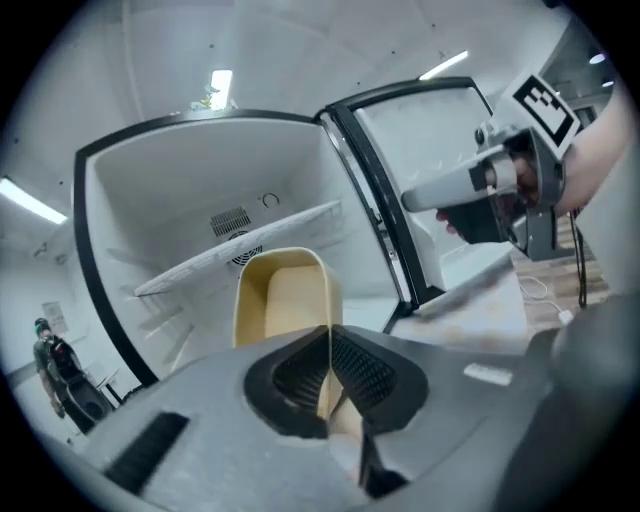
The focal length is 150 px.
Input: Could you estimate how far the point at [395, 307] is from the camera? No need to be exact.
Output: 30cm
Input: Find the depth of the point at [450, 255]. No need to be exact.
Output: 26cm
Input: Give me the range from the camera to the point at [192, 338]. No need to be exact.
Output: 21cm
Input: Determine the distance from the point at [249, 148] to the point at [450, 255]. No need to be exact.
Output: 44cm
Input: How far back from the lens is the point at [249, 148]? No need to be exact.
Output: 21cm
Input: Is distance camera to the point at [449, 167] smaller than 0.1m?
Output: no
